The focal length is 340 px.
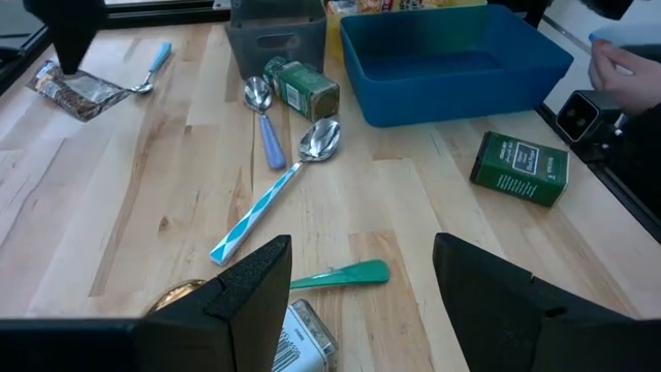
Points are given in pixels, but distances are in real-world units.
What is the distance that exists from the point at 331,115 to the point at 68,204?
297 millimetres

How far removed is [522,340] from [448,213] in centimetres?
26.4

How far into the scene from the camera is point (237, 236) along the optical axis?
291mm

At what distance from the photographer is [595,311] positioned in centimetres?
5.9

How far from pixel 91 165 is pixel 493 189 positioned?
434 mm

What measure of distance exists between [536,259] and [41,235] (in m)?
0.446

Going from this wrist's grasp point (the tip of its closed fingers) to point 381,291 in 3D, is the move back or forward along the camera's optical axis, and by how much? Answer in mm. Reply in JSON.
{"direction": "forward", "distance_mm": 157}

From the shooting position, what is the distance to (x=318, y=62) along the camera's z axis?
482mm

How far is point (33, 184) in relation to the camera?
0.351m

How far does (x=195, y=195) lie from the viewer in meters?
0.338

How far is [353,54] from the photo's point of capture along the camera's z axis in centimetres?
39.3

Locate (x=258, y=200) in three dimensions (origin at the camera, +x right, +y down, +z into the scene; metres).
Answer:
(-0.074, 0.012, 0.332)

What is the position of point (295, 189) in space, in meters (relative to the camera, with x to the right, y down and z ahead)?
(-0.038, 0.000, 0.341)

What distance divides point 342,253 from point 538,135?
0.286 m

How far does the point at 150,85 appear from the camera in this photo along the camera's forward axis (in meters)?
0.476

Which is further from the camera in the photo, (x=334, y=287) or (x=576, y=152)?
(x=576, y=152)

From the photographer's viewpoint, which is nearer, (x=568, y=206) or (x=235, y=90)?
(x=568, y=206)

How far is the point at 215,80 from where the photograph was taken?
19.31 inches

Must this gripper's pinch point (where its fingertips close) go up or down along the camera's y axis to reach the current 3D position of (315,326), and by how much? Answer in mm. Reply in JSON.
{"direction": "down", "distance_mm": 67}

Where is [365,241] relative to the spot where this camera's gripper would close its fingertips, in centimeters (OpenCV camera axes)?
(1.8, 2.7, 18.9)

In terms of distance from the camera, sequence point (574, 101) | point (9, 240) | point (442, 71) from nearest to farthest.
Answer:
1. point (9, 240)
2. point (574, 101)
3. point (442, 71)

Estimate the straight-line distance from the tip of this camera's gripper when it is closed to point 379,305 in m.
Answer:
0.168

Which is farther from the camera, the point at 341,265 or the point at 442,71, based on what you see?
the point at 442,71

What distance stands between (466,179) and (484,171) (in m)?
0.026

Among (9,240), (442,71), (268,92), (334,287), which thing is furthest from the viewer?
(442,71)

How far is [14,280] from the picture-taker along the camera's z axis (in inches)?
10.91

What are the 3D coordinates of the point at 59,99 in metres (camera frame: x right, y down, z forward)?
(-0.365, -0.119, 0.440)
